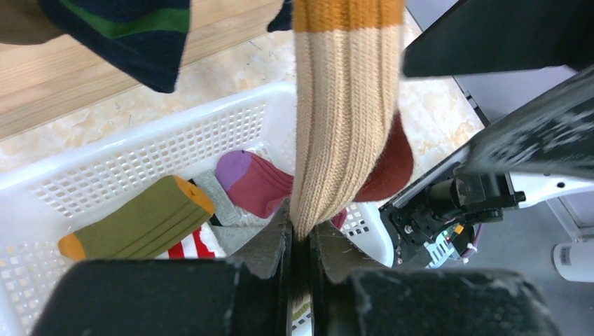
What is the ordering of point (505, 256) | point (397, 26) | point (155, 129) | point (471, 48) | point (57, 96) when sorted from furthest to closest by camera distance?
1. point (505, 256)
2. point (57, 96)
3. point (155, 129)
4. point (471, 48)
5. point (397, 26)

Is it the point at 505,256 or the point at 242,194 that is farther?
the point at 505,256

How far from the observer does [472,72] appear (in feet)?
0.453

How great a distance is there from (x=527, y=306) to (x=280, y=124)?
39.0 centimetres

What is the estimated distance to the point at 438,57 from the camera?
13.3 cm

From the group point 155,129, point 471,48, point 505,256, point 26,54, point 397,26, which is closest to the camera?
point 397,26

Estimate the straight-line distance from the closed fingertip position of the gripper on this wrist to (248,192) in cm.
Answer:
26.6

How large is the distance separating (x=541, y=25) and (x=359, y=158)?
0.346 ft

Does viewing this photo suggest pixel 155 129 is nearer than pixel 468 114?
Yes

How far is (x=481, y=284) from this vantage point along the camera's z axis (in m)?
0.032

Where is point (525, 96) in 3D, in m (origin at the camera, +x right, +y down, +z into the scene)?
(0.468, -0.149, 0.626)

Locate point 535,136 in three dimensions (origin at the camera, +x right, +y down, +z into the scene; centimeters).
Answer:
(6.3, -0.9, 8.0)

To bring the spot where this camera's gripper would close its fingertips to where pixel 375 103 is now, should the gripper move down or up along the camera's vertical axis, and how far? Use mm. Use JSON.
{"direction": "up", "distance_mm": 38}

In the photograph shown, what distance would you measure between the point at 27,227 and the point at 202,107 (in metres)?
0.199

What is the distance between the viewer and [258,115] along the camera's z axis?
1.267 ft

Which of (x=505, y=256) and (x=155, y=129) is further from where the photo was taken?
(x=505, y=256)

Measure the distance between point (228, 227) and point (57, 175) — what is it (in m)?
0.184

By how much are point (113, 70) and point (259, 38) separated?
0.766ft

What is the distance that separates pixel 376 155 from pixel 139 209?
1.062ft

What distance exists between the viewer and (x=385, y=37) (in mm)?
86

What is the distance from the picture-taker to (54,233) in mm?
319

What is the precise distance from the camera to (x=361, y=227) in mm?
373

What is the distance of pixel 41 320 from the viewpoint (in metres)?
0.030

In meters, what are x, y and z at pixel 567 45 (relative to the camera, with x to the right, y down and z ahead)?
(0.117, -0.054, 0.132)

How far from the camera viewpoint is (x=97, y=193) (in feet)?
1.058

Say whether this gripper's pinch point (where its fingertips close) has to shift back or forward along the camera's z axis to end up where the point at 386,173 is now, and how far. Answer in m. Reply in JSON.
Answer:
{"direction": "back", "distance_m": 0.030}

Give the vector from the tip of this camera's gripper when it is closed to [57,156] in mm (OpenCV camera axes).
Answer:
(-216, -30, 116)
